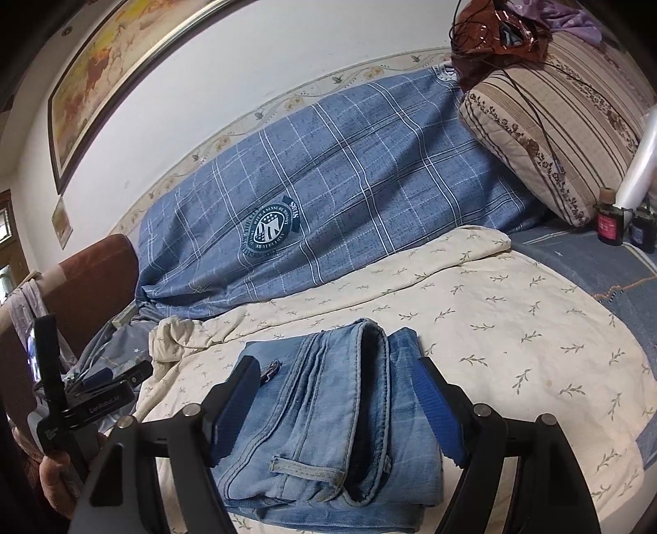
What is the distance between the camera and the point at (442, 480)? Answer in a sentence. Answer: In this image, the depth of the point at (442, 480) is roughly 12.7 centimeters.
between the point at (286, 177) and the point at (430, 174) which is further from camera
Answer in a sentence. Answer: Between the point at (286, 177) and the point at (430, 174), the greater distance from the camera belongs to the point at (286, 177).
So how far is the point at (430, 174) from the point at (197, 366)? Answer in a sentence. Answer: The vector from the point at (430, 174) to the point at (197, 366) has a length of 64.2 centimeters.
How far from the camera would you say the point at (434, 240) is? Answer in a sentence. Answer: Seen from the camera, the point at (434, 240) lies at a depth of 43.6 centimeters.
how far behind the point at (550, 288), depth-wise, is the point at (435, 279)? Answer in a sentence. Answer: Subtracting the depth of the point at (550, 288) from that of the point at (435, 279) gives 11.7 centimeters.
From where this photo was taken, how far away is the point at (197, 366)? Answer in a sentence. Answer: Along the camera's viewing axis, the point at (197, 366) is 46.7 centimeters out.
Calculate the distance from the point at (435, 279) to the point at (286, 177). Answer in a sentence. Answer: From the point at (435, 279) to the point at (286, 177) it is 41.1 centimeters.
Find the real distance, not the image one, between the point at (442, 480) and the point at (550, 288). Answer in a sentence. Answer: The distance separating the point at (442, 480) and the point at (550, 288) is roughly 25.7 centimeters.
